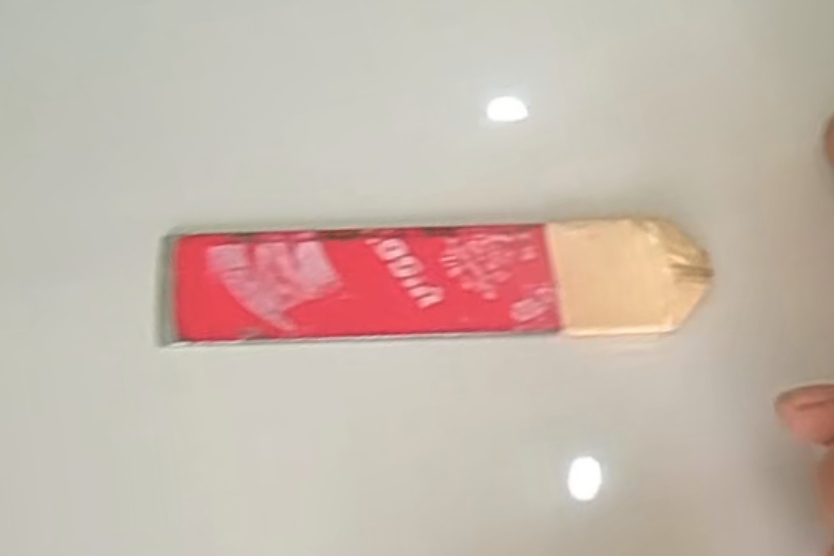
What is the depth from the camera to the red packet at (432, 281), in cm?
30.7
